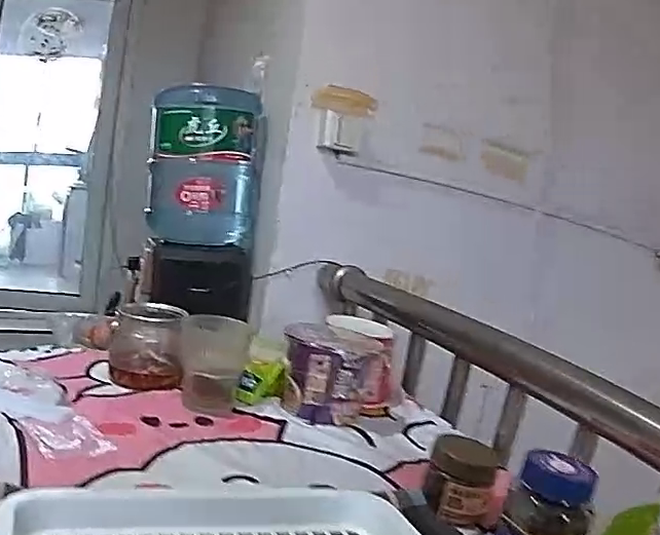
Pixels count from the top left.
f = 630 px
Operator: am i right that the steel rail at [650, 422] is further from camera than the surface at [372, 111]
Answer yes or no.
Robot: No.
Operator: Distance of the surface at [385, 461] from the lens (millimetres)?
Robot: That's 686 millimetres.
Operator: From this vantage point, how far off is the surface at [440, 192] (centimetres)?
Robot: Close to 149.7 centimetres.
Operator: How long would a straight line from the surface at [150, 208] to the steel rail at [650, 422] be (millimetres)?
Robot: They're about 1188 millimetres apart.
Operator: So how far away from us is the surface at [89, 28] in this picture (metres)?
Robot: It's about 2.808 metres away.
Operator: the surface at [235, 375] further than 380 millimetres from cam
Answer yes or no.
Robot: Yes.
